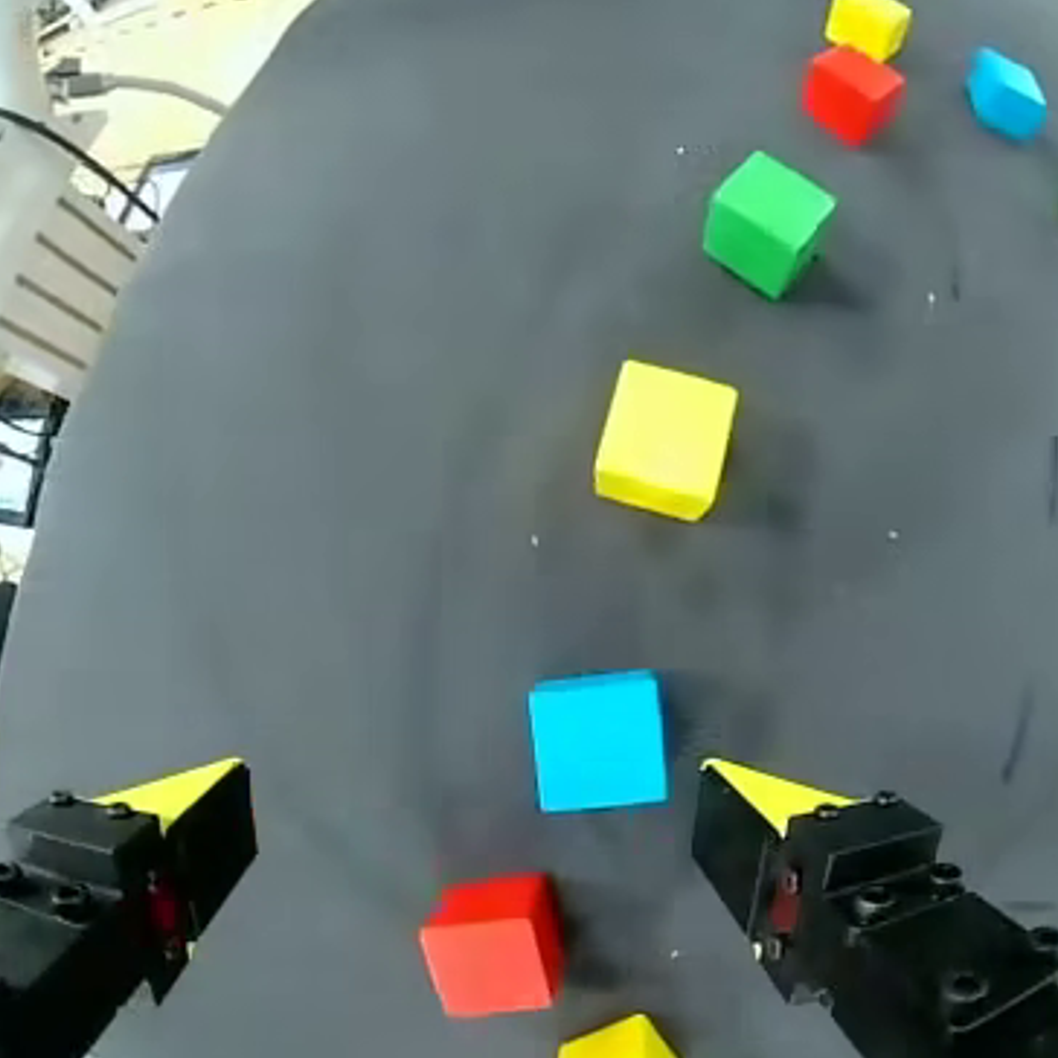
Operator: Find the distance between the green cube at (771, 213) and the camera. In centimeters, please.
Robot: 14.3 cm from the camera.
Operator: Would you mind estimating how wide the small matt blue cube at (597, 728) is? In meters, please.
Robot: Looks like 0.029 m.
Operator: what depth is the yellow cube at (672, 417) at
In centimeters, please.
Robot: It's about 14.1 cm away.
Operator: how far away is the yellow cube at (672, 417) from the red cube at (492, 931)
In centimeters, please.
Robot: Around 13.4 cm, point to point.
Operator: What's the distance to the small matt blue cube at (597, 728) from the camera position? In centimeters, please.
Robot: The camera is 13.5 cm from the small matt blue cube at (597, 728).
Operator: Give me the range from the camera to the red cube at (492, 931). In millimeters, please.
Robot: About 132 mm from the camera.
